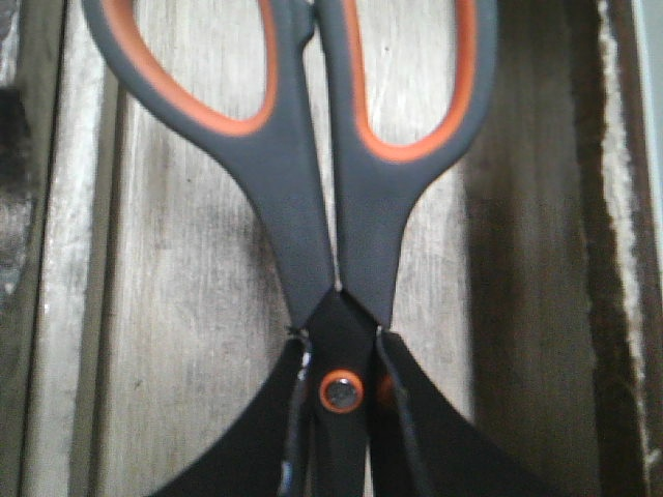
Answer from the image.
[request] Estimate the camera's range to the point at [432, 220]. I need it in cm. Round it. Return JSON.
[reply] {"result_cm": 20}
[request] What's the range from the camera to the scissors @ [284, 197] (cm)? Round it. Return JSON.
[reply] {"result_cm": 10}
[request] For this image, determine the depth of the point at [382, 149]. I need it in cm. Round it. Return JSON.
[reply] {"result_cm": 11}
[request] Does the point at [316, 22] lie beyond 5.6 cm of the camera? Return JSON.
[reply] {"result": true}
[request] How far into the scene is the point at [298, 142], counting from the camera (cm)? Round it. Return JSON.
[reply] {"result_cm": 10}
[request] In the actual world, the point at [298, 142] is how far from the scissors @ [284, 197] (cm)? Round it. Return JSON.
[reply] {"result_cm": 1}
